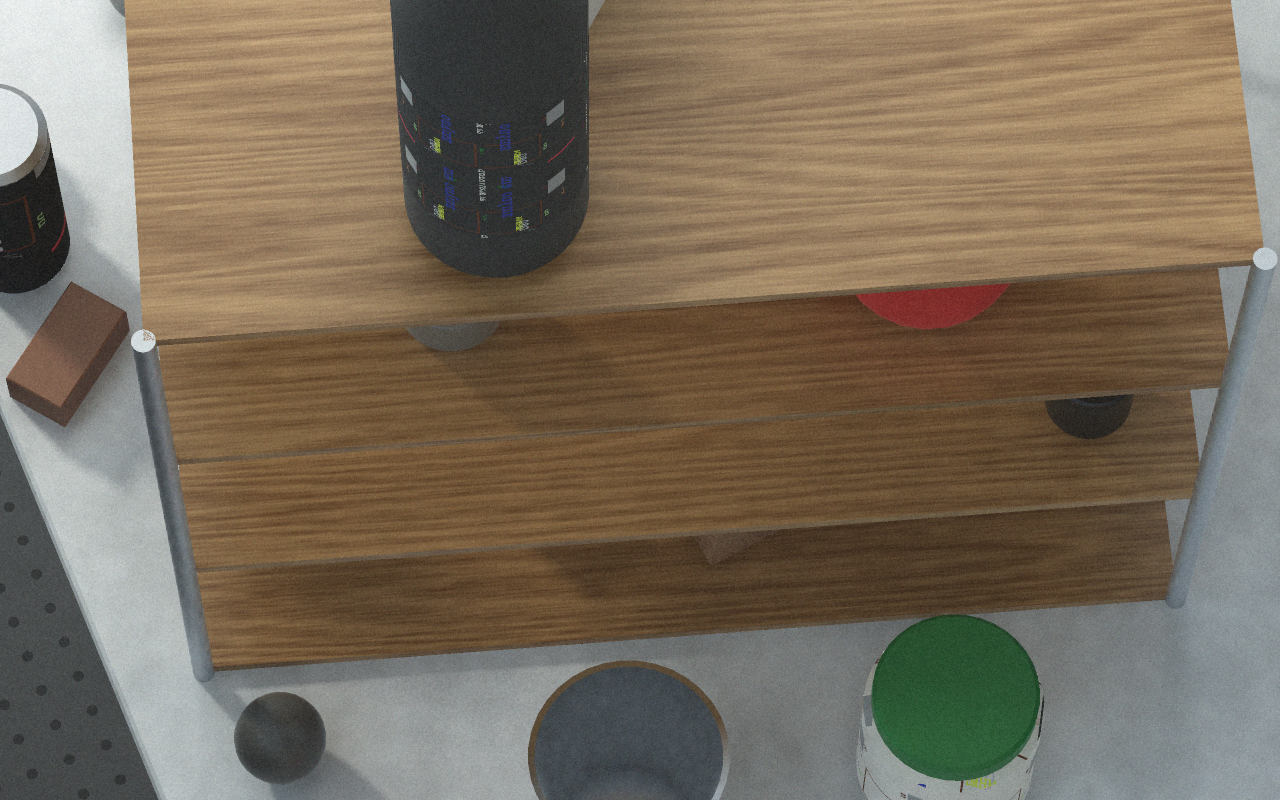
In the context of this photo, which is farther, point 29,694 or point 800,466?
point 29,694

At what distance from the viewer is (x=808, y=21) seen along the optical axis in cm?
246.9

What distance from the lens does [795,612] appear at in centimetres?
279.5

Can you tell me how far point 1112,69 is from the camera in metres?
2.461

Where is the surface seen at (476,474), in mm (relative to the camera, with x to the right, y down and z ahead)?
(-74, 34, 2677)

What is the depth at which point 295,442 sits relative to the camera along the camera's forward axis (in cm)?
253.9

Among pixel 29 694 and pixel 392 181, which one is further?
pixel 29 694

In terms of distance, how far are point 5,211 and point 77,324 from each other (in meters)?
0.085

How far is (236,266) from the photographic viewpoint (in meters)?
2.425

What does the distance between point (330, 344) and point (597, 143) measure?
17.9 cm

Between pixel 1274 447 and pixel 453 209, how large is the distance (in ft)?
1.994

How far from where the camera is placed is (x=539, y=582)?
2.800 meters

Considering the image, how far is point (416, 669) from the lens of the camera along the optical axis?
2789mm

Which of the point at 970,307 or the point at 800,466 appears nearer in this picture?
the point at 970,307

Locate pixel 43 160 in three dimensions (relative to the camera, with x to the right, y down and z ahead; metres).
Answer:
(-0.276, -0.111, 2.750)

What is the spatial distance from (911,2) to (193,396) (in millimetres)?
354

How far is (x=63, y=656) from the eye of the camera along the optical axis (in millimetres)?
3778
